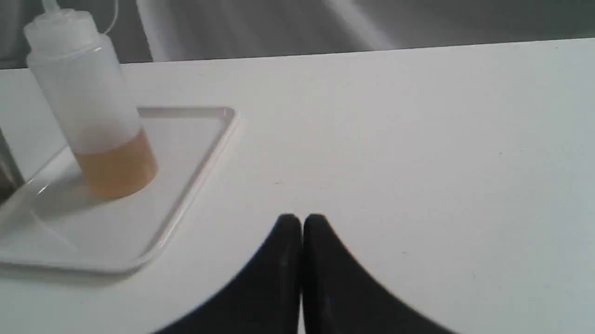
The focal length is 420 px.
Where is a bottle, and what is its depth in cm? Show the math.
Pixel: (73, 64)
Endpoints: (53, 114), (123, 79)
Size in the image = √((123 - 53)² + (114 - 79)²) = 78 px
True size ≈ 6.6 cm
Distance = focal length · true size / size in the image = 420 · 6.6 / 78 = 35.5 cm
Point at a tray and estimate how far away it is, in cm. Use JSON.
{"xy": [69, 231], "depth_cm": 38.2}
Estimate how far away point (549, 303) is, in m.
0.28
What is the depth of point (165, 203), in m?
0.41
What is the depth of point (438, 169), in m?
0.41
